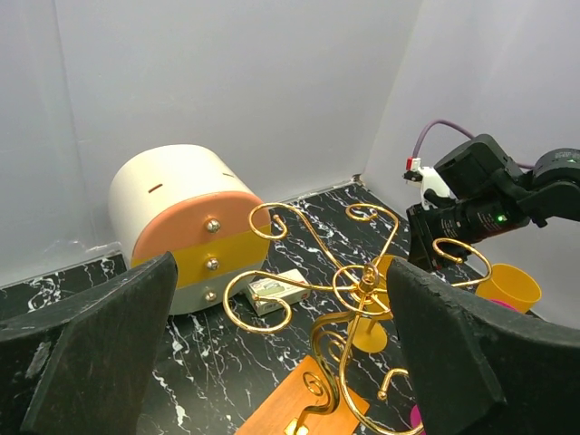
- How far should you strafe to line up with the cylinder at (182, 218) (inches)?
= left: 5.4
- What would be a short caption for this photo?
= Robot gripper near a curly gold stand
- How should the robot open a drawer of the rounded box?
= Grip its round knob and pull gently
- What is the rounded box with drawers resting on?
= A black marble-patterned surface
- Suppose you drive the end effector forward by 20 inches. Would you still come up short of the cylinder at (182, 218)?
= No
